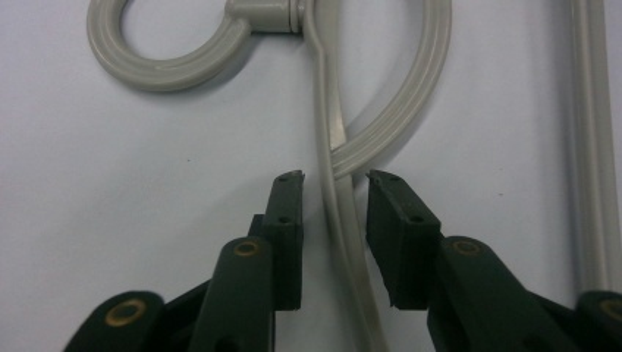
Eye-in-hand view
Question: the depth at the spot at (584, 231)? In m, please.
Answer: 0.111 m

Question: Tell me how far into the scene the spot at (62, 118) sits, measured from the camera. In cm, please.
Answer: 12.1 cm

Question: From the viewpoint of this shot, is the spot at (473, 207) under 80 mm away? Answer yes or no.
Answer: No

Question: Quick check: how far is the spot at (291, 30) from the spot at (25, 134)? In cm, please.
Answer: 10.8 cm

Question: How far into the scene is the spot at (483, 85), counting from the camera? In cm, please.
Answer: 12.3 cm

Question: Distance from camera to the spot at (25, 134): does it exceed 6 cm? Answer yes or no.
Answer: Yes

